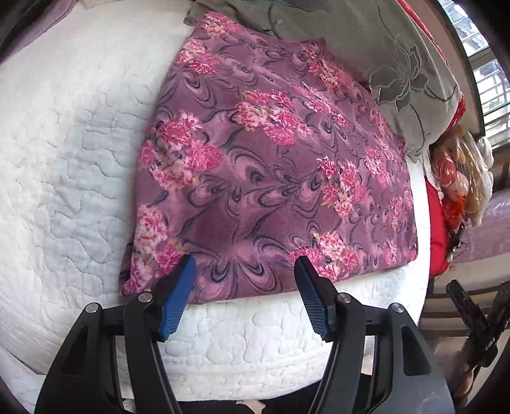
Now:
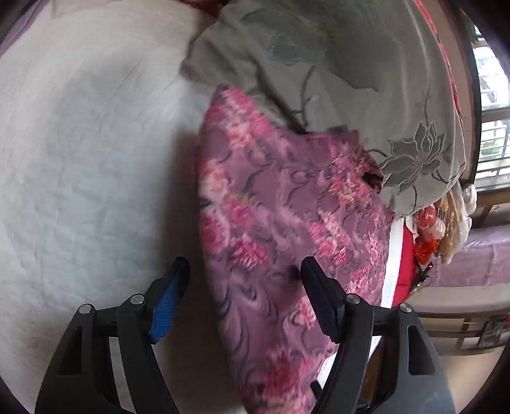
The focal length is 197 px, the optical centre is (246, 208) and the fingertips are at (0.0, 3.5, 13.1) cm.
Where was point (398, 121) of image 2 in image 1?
[359, 32]
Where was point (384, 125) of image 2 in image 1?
[349, 37]
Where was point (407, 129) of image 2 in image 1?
[375, 42]
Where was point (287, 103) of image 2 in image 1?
[260, 26]
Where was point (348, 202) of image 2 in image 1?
[334, 85]
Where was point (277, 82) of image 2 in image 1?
[248, 13]
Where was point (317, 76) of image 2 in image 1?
[277, 8]
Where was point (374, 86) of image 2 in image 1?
[323, 7]
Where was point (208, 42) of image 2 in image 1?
[199, 3]
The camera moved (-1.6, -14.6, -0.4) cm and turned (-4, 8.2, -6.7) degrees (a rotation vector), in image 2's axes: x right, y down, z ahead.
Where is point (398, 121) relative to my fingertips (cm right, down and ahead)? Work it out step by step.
In image 1: (359, 32)
Lens distortion: too large to triangulate
Depth by eye ≈ 17.7 cm
Right of the camera ≈ 19.4 cm
Down from the camera ≈ -11.2 cm
Offset = (right, down, depth) - fingertips = (19.4, -11.2, 17.7) - (0.0, 3.5, 13.1) = (19.4, -14.7, 4.6) cm
Between the fingers? no
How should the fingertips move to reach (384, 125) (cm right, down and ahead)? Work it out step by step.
In image 1: (349, 37)
Lens distortion: too large to triangulate
Depth by eye ≈ 18.4 cm
Right of the camera ≈ 17.2 cm
Down from the camera ≈ -10.3 cm
Offset = (right, down, depth) - fingertips = (17.2, -10.3, 18.4) - (0.0, 3.5, 13.1) = (17.2, -13.8, 5.3) cm
Between the fingers? no
